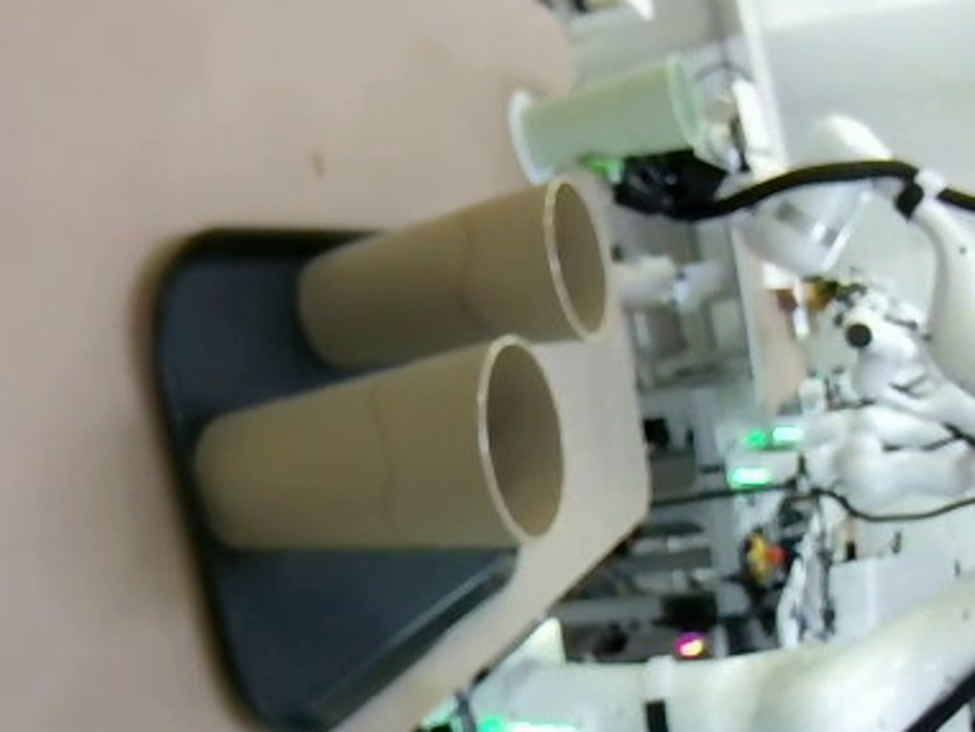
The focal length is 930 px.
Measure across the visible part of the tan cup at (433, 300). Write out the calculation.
Physical size ≈ 17.4 cm
Edge pixels: (310, 339), (608, 247)
Apparent size = √((608 - 310)² + (339 - 247)²) = 312 px
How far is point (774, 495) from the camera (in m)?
2.318
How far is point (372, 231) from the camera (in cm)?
56.3
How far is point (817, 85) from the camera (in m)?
4.189
